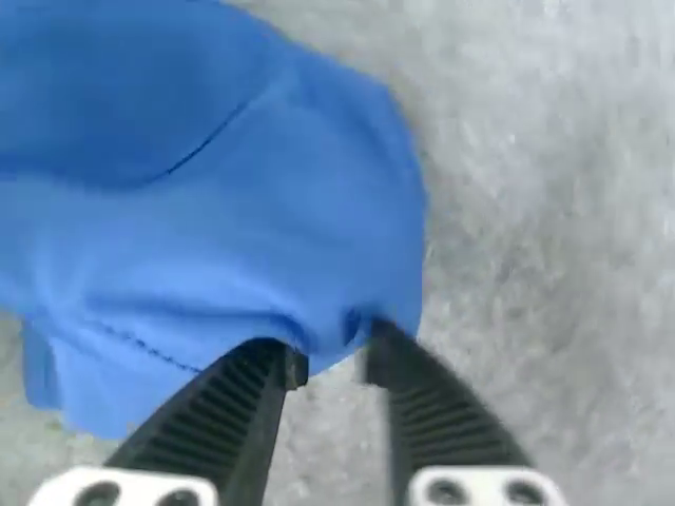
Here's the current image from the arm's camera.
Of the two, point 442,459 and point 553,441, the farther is point 553,441.
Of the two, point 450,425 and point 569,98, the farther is point 569,98.
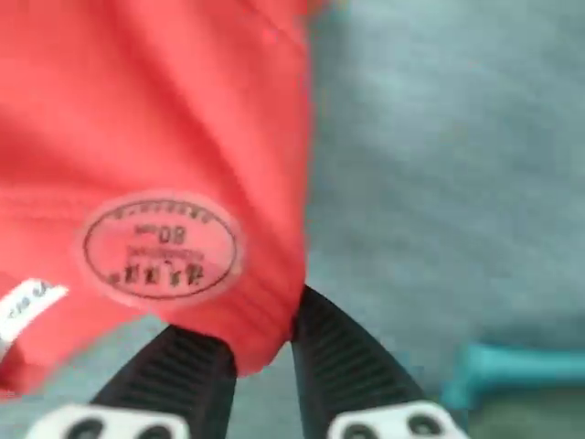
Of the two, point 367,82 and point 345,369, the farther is point 367,82.
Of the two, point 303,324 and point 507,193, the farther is point 507,193.
